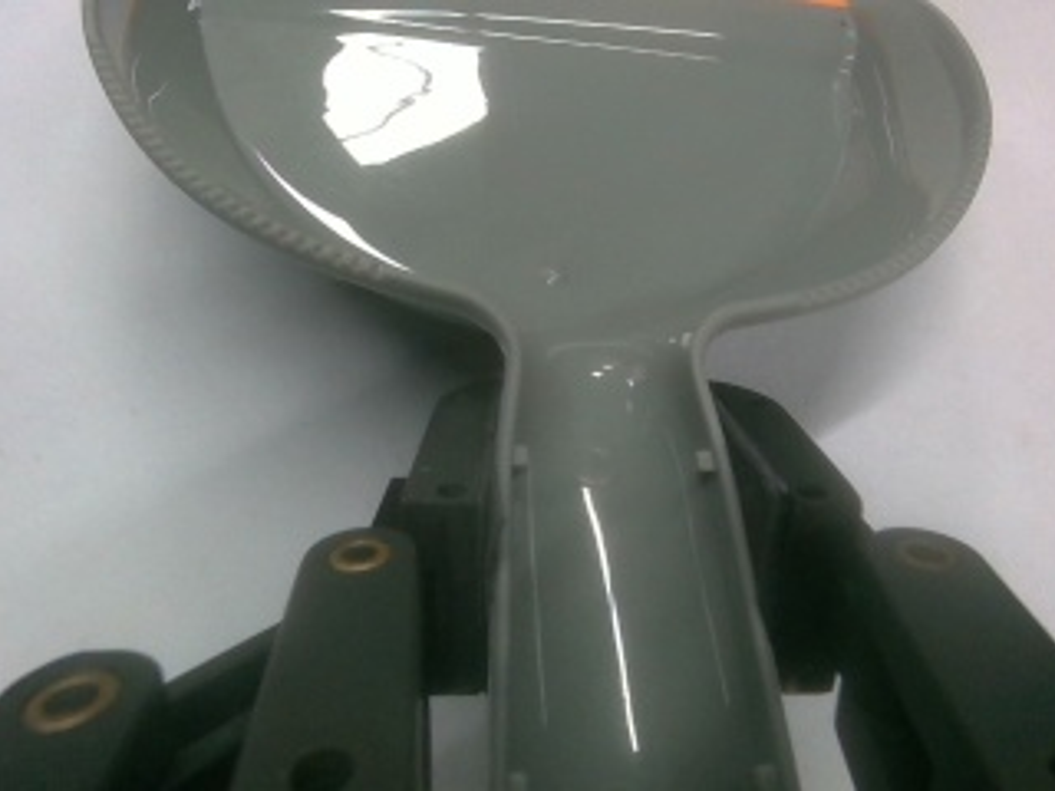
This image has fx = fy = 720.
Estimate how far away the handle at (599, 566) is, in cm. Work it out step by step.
Physical size ≈ 2.8 cm
Endpoints: (499, 566), (746, 566)
Size in the image = 746 - 499 = 247 px
Distance from the camera = focal length × physical size / size in the image = 720 × 2.8 / 247 = 8.2 cm
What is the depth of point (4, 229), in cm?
14.5
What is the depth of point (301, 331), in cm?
14.0
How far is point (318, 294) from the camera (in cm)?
14.4
